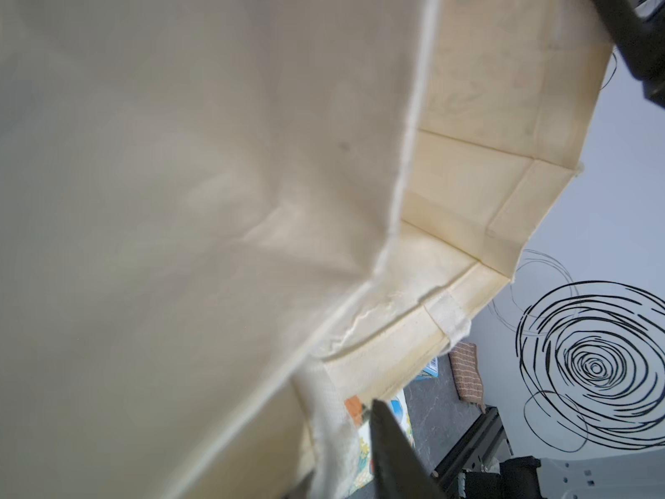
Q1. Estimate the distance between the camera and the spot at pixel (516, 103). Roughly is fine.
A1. The range from the camera to the spot at pixel (516, 103) is 19 centimetres.

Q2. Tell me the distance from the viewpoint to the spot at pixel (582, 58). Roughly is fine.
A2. Along the camera's viewing axis, the spot at pixel (582, 58) is 15 centimetres out.

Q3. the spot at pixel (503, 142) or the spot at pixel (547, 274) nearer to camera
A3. Checking the spot at pixel (503, 142) against the spot at pixel (547, 274), the one with less depth is the spot at pixel (503, 142).

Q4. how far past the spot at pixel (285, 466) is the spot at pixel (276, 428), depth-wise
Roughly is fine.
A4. Subtracting the depth of the spot at pixel (285, 466) from that of the spot at pixel (276, 428) gives 2 centimetres.

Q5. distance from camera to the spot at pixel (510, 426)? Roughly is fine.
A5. From the lens, the spot at pixel (510, 426) is about 70 centimetres away.

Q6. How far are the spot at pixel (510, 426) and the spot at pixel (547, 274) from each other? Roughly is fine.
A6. From the spot at pixel (510, 426) to the spot at pixel (547, 274) it is 37 centimetres.

